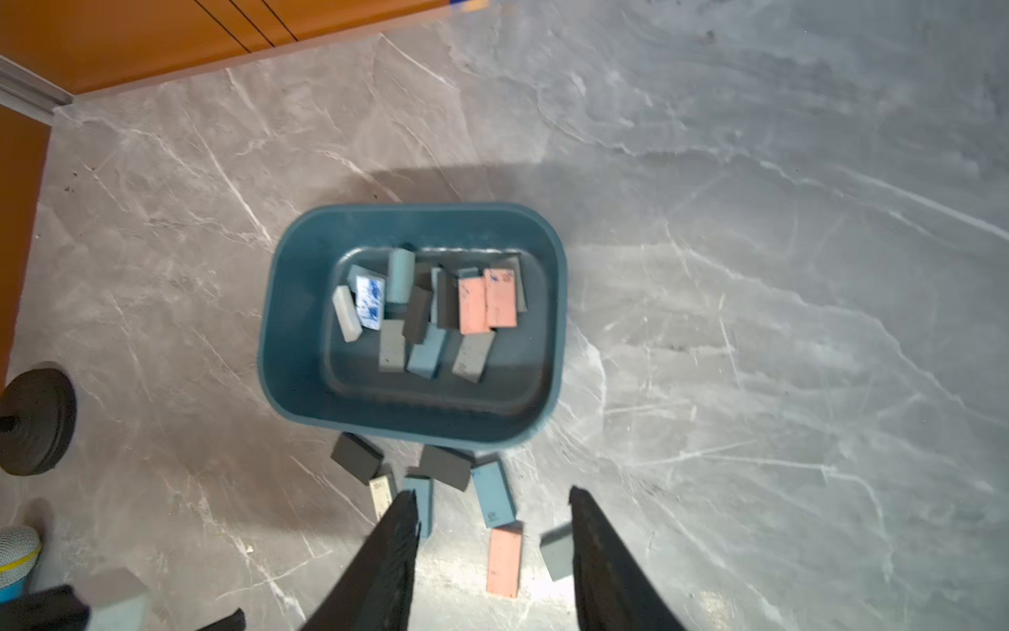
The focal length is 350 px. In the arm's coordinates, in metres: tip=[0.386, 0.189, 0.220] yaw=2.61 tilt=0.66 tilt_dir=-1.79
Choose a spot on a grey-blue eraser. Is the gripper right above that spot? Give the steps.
Grey-blue eraser: at (488, 474)
Spot straight below the gripper: (546, 429)
Offset right in the picture ≈ -0.054 m
Offset up in the picture ≈ -0.043 m
Picture right, in the arm's axes = (cos(yaw), sin(yaw)) = (cos(2.61), sin(2.61)) = (-0.862, 0.507)
Picture up, in the arm's axes = (-sin(yaw), cos(yaw)) = (-0.507, -0.862)
Move = offset right × picture right + offset up × picture up = -0.054 × (-0.862, 0.507) + (-0.043) × (-0.507, -0.862) = (0.068, 0.010) m
Target = tip + move = (0.386, 0.189) + (0.068, 0.010) = (0.454, 0.199) m
Distance to move = √(0.068² + 0.010²) = 0.069 m
Lined up (within 0.02 m)? 0.069 ≥ 0.02, so no
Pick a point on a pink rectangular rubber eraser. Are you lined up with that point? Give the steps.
Pink rectangular rubber eraser: at (499, 279)
Spot straight below the gripper: (546, 429)
Offset right in the picture ≈ -0.040 m
Offset up in the picture ≈ 0.104 m
Picture right, in the arm's axes = (cos(yaw), sin(yaw)) = (cos(2.61), sin(2.61)) = (-0.862, 0.507)
Picture up, in the arm's axes = (-sin(yaw), cos(yaw)) = (-0.507, -0.862)
Move = offset right × picture right + offset up × picture up = -0.040 × (-0.862, 0.507) + 0.104 × (-0.507, -0.862) = (-0.018, -0.110) m
Target = tip + move = (0.386, 0.189) + (-0.018, -0.110) = (0.368, 0.079) m
Distance to move = √((-0.018)² + (-0.110)²) = 0.111 m
Lined up (within 0.02 m)? 0.111 ≥ 0.02, so no
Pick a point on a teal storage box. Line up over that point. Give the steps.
Teal storage box: at (323, 382)
Spot straight below the gripper: (546, 429)
Offset right in the picture ≈ -0.213 m
Offset up in the picture ≈ 0.023 m
Picture right, in the arm's axes = (cos(yaw), sin(yaw)) = (cos(2.61), sin(2.61)) = (-0.862, 0.507)
Picture up, in the arm's axes = (-sin(yaw), cos(yaw)) = (-0.507, -0.862)
Move = offset right × picture right + offset up × picture up = -0.213 × (-0.862, 0.507) + 0.023 × (-0.507, -0.862) = (0.172, -0.128) m
Target = tip + move = (0.386, 0.189) + (0.172, -0.128) = (0.558, 0.061) m
Distance to move = √(0.172² + (-0.128)²) = 0.214 m
Lined up before the move (within 0.02 m)? 0.214 ≥ 0.02, so no
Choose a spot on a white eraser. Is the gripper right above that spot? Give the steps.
White eraser: at (341, 296)
Spot straight below the gripper: (546, 429)
Offset right in the picture ≈ -0.190 m
Offset up in the picture ≈ 0.096 m
Picture right, in the arm's axes = (cos(yaw), sin(yaw)) = (cos(2.61), sin(2.61)) = (-0.862, 0.507)
Picture up, in the arm's axes = (-sin(yaw), cos(yaw)) = (-0.507, -0.862)
Move = offset right × picture right + offset up × picture up = -0.190 × (-0.862, 0.507) + 0.096 × (-0.507, -0.862) = (0.115, -0.179) m
Target = tip + move = (0.386, 0.189) + (0.115, -0.179) = (0.501, 0.010) m
Distance to move = √(0.115² + (-0.179)²) = 0.213 m
Lined up (within 0.02 m)? 0.213 ≥ 0.02, so no
